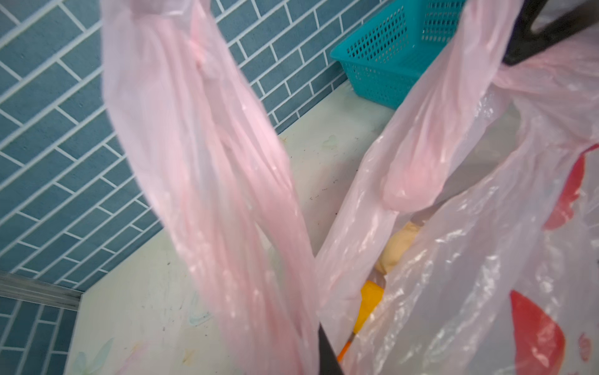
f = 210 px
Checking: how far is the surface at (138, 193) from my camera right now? 0.514 meters
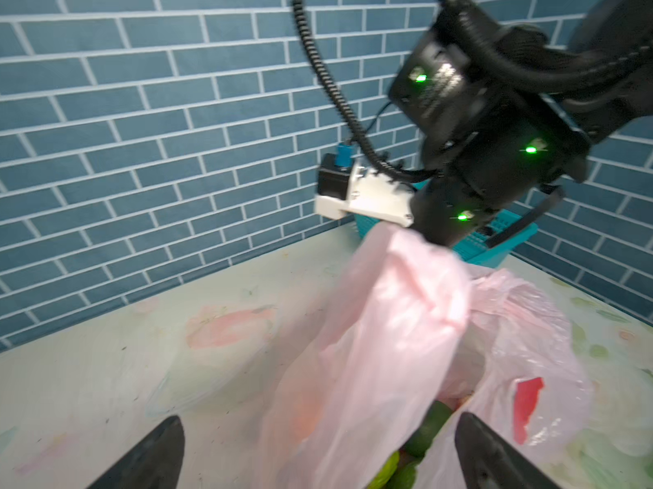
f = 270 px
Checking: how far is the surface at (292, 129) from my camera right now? 0.653 meters
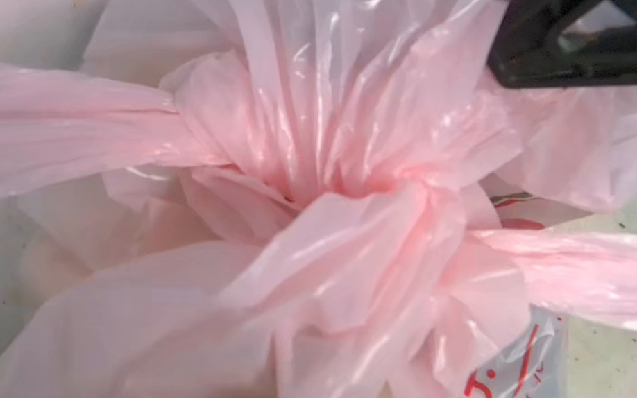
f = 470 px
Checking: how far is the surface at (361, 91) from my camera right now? 0.094 meters
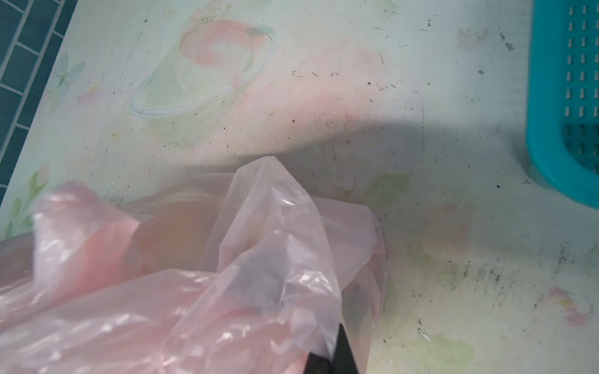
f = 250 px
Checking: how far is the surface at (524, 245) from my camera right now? 0.176 meters
